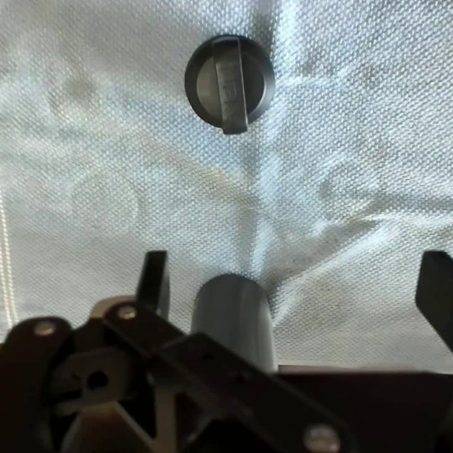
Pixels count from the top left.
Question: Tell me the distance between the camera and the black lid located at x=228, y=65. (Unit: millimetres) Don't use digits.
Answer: three hundred forty-seven millimetres

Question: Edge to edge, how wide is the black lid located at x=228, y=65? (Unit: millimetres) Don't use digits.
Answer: seventy-four millimetres

